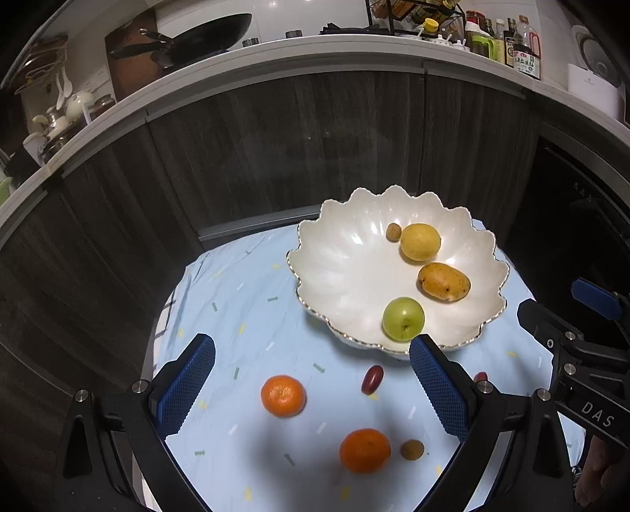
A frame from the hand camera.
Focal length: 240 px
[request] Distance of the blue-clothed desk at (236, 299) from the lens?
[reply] Approximately 13.3 inches.
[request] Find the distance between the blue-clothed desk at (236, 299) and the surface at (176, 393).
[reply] Close to 10.9 inches.
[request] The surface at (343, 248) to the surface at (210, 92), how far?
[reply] Looks like 15.3 inches.
